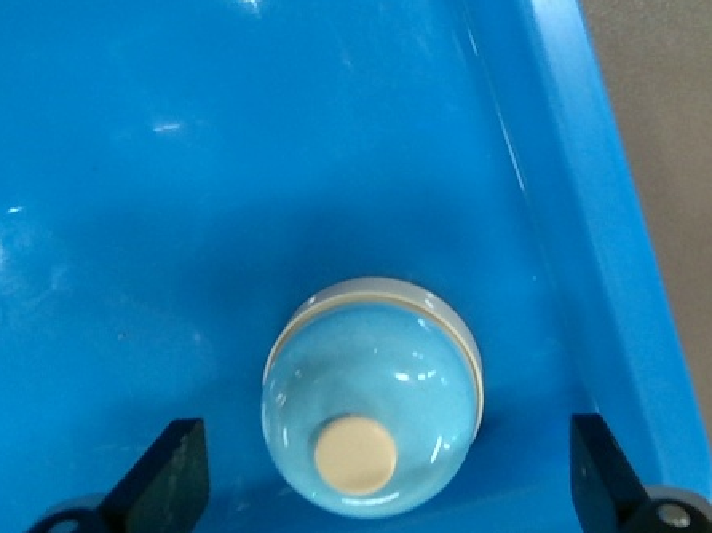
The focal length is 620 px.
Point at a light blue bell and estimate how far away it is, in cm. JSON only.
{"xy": [372, 398], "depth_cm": 15.3}
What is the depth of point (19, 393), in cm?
19.6
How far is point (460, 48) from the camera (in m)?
0.173
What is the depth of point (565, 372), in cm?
18.7
